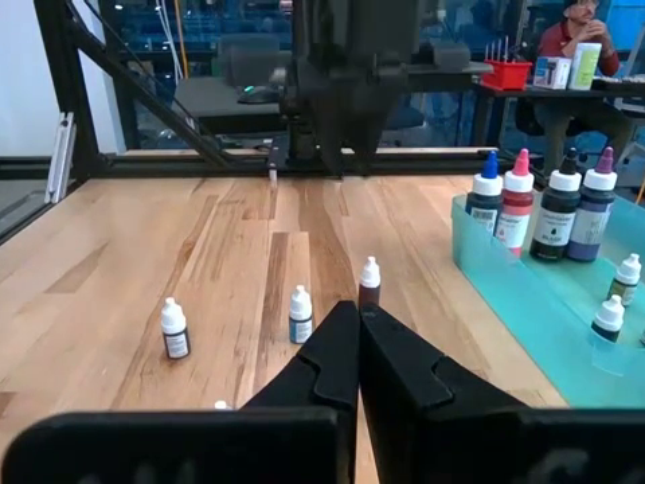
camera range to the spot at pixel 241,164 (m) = 0.744
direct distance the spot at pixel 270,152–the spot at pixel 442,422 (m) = 0.744
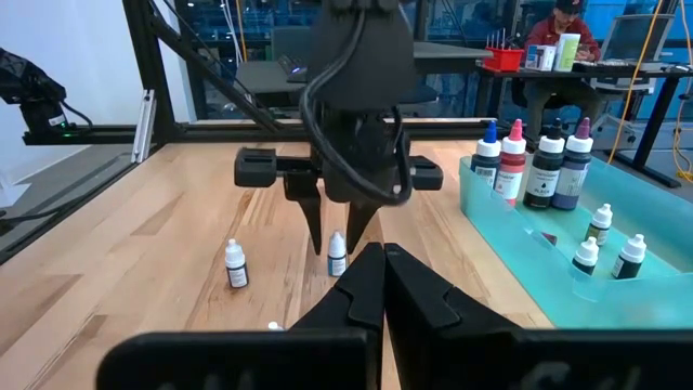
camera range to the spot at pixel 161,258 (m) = 0.376
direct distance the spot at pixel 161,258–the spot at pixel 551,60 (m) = 2.435
